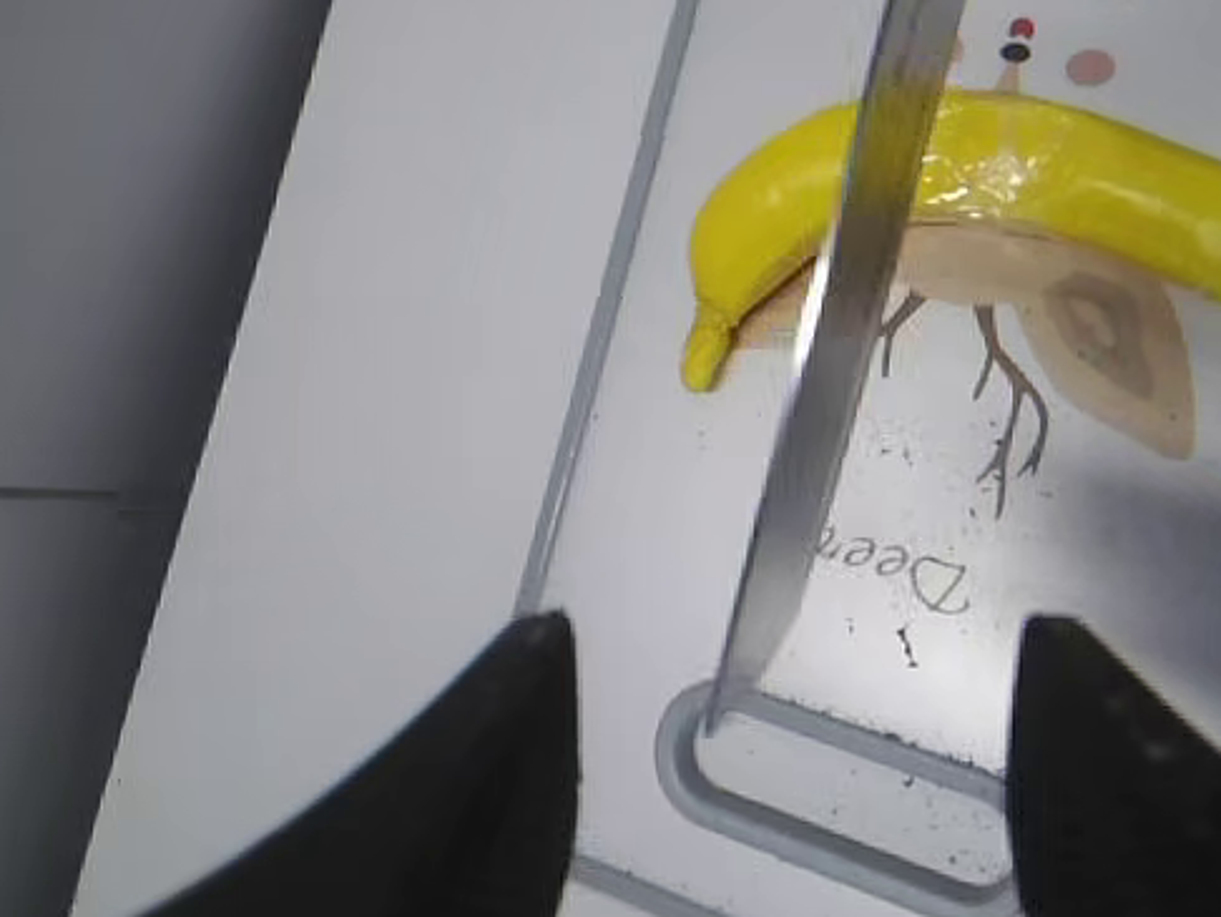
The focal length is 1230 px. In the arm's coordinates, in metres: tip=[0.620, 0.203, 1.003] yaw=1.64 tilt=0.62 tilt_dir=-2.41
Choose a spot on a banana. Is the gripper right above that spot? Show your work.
Banana: pixel (1041, 217)
Where the gripper would land: (1124, 602)
Offset right in the image ≈ -0.012 m
Offset up in the image ≈ 0.096 m
Image right, in the arm's axes = (cos(yaw), sin(yaw)) = (cos(1.64), sin(1.64)) = (-0.069, 0.998)
Image up, in the arm's axes = (-sin(yaw), cos(yaw)) = (-0.998, -0.069)
Move = offset right × image right + offset up × image up = -0.012 × (-0.069, 0.998) + 0.096 × (-0.998, -0.069) = (-0.095, -0.019) m
New position = tip + move = (0.620, 0.203) + (-0.095, -0.019) = (0.525, 0.184) m
Length of the move = √((-0.095)² + (-0.019)²) = 0.097 m
Lined up (within 0.02 m)? 0.097 ≥ 0.02, so no
